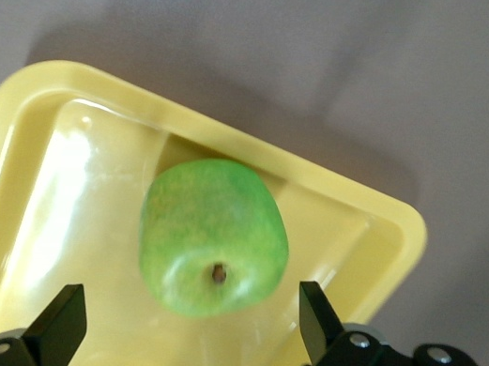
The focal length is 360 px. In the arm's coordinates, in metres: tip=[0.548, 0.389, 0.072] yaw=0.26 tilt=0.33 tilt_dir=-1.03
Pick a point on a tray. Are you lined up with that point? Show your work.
Tray: pixel (76, 142)
Spot straight below the gripper: (192, 275)
Offset right in the image ≈ -0.060 m
Offset up in the image ≈ 0.046 m
Image right, in the arm's axes = (cos(yaw), sin(yaw)) = (cos(0.26), sin(0.26)) = (0.966, 0.257)
Image up, in the arm's axes = (-sin(yaw), cos(yaw)) = (-0.257, 0.966)
Move = offset right · image right + offset up · image up = -0.060 · (0.966, 0.257) + 0.046 · (-0.257, 0.966) = (-0.070, 0.029) m
New position = tip + move = (0.548, 0.389) + (-0.070, 0.029) = (0.478, 0.418) m
Length of the move = √((-0.070)² + 0.029²) = 0.076 m
Lined up (within 0.02 m)? 0.076 ≥ 0.02, so no
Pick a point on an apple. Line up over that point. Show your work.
Apple: pixel (213, 240)
Spot straight below the gripper: (192, 275)
Offset right in the image ≈ 0.011 m
Offset up in the image ≈ 0.018 m
Image right, in the arm's axes = (cos(yaw), sin(yaw)) = (cos(0.26), sin(0.26)) = (0.966, 0.257)
Image up, in the arm's axes = (-sin(yaw), cos(yaw)) = (-0.257, 0.966)
Move = offset right · image right + offset up · image up = 0.011 · (0.966, 0.257) + 0.018 · (-0.257, 0.966) = (0.006, 0.020) m
New position = tip + move = (0.548, 0.389) + (0.006, 0.020) = (0.554, 0.409) m
Length of the move = √(0.006² + 0.020²) = 0.021 m
Already lined up (within 0.02 m)? 0.021 ≥ 0.02, so no
